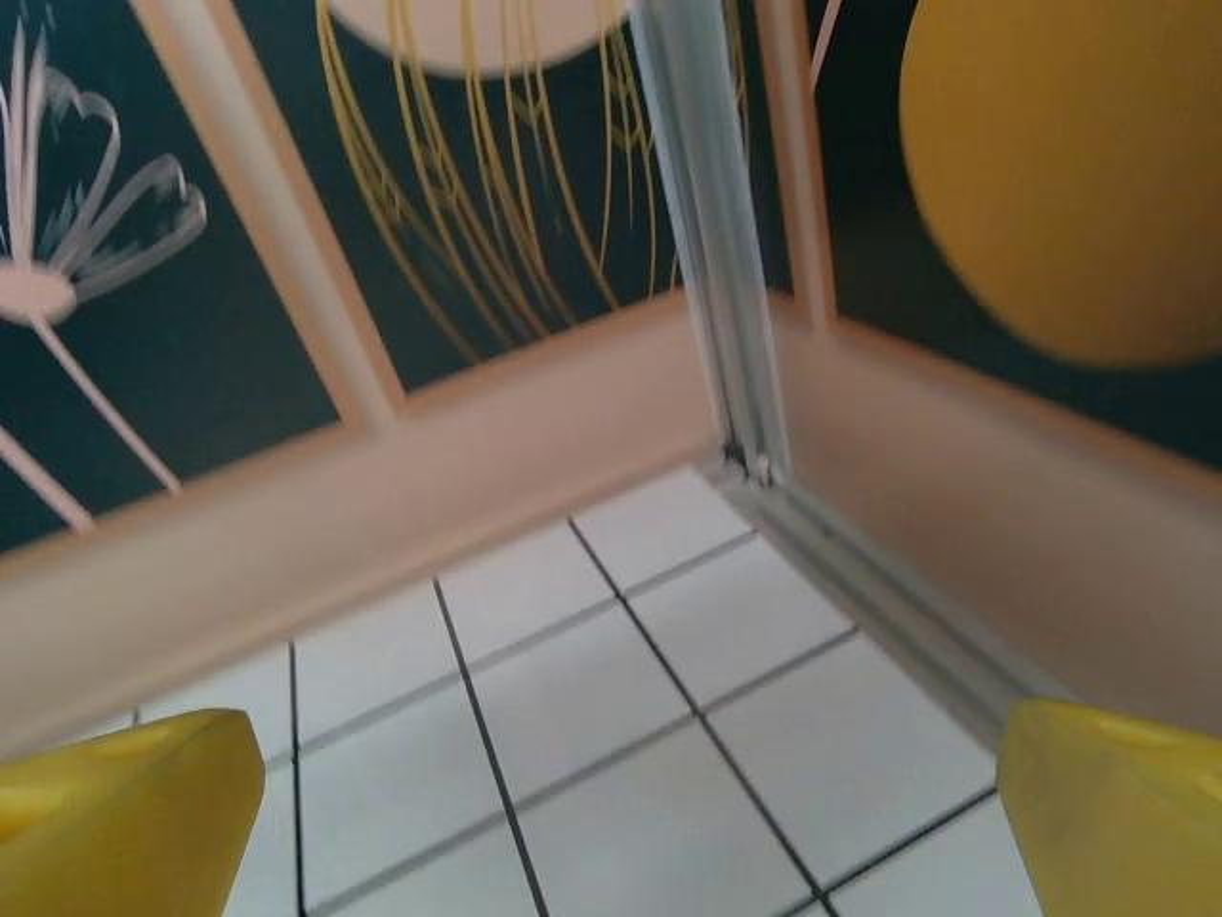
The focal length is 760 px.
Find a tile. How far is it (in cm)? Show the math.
Location: (854, 759)
Edges: (806, 666), (908, 831)
Size in pixels = sqrt((908 - 806)**2 + (831 - 666)**2) = 194 px
Actual size ~ 9.0 cm
Depth = focal length * actual size / size in pixels = 760 * 9.0 / 194 = 35.3 cm
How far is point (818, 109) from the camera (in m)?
0.389
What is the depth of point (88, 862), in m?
0.065
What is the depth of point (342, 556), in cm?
52.6
